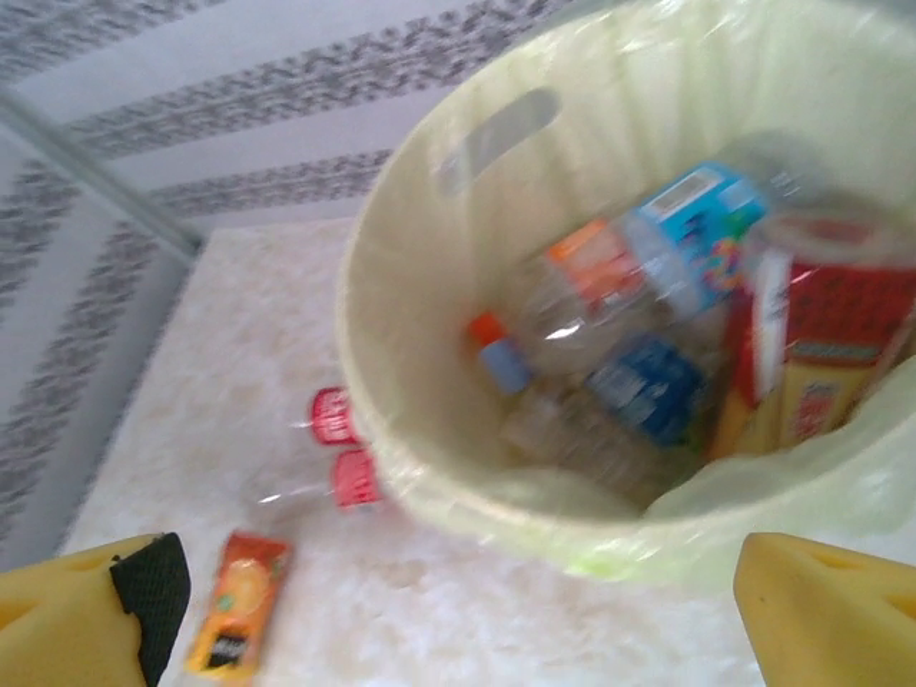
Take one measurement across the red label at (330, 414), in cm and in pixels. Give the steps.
Physical size ≈ 5.9 cm
Edges: (323, 388), (338, 444)
Apparent size = sqrt((338 - 323)^2 + (444 - 388)^2) = 58 px
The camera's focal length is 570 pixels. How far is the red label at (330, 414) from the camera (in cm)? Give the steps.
Depth = focal length * physical size / apparent size = 570 * 5.9 / 58 = 58.0 cm
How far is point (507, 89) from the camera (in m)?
0.316
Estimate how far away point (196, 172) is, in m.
0.769
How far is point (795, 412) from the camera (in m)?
0.250
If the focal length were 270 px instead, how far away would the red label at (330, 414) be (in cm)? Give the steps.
Depth = focal length * physical size / apparent size = 270 * 5.9 / 58 = 27.5 cm
